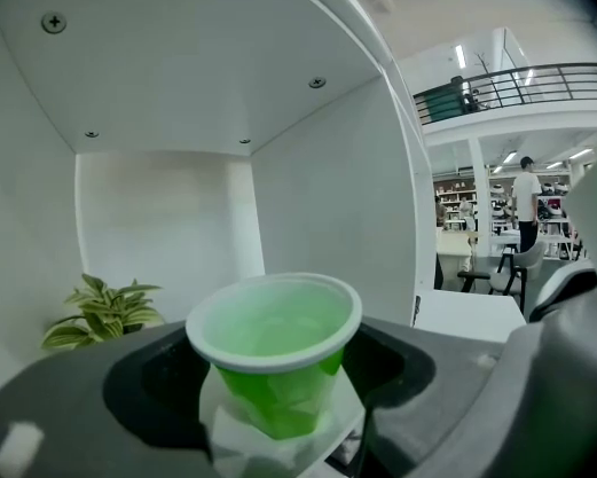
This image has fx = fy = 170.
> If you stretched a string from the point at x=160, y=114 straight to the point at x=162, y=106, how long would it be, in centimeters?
About 1.2 centimeters.
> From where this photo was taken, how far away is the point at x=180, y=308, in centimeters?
About 24.7 centimeters.
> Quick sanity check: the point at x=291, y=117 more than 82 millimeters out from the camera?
Yes.
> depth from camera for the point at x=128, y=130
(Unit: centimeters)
About 10.3 centimeters.
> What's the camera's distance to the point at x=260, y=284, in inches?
About 4.3 inches.
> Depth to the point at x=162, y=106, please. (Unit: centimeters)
About 9.5 centimeters.
